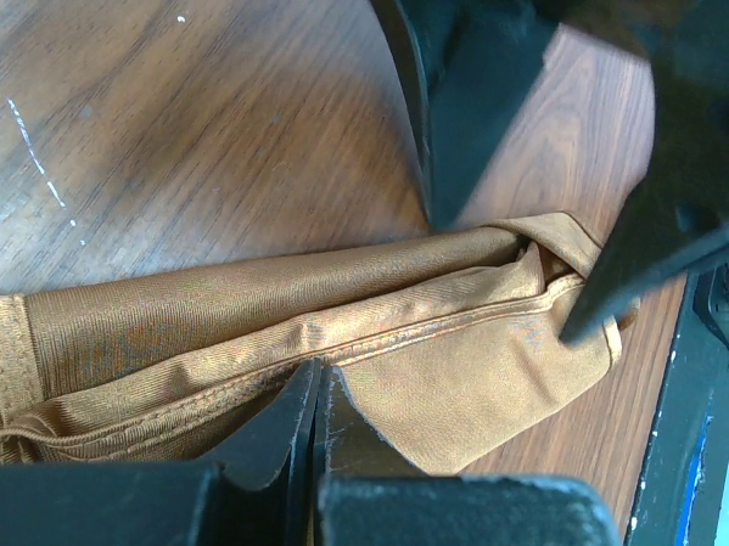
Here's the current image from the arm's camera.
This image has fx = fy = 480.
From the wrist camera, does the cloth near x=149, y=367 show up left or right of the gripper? Left.
